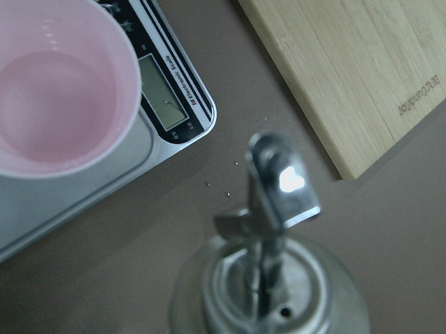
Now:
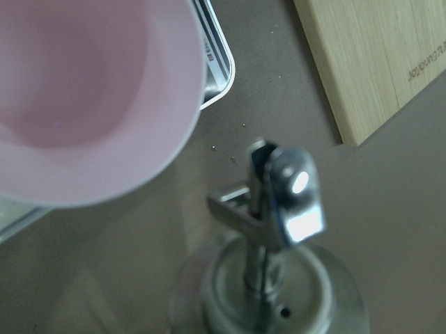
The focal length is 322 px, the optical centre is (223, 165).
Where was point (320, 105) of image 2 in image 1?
[311, 143]
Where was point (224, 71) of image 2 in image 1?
[206, 113]
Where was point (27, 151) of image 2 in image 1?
[21, 160]
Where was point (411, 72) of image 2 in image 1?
[401, 107]
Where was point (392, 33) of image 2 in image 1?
[371, 73]
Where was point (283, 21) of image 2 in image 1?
[263, 73]
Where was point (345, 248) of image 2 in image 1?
[368, 293]
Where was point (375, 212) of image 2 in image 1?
[397, 253]
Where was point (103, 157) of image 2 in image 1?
[76, 161]
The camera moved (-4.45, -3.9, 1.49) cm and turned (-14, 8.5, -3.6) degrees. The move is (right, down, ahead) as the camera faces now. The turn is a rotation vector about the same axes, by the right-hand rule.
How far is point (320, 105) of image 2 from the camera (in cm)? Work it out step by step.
In image 1: (311, 143)
Lens distortion: small
Corrected for the turn = (311, 143) rotated by (14, -8.5, 3.6) degrees = (268, 67)
Parallax in x = 268 - 320 = -52 px
Pixels from centre = 268 - 223 = 45 px
Depth = (focal length * move right - pixels from centre * move ahead) / parallax = (322 * (-4.45) - 45 * 1.49) / (-52) = (-1432.9 - 67.05) / (-52) = -1499.95 / (-52) = 28.8 cm
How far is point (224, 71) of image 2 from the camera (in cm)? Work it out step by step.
In image 1: (206, 113)
Lens distortion: small
Corrected for the turn = (206, 113) rotated by (14, -8.5, 3.6) degrees = (160, 22)
Parallax in x = 160 - 224 = -64 px
Pixels from centre = 160 - 223 = -63 px
Depth = (focal length * move right - pixels from centre * move ahead) / parallax = (322 * (-4.45) - (-63) * 1.49) / (-64) = (-1432.9 - (-93.87)) / (-64) = -1339.03 / (-64) = 20.9 cm
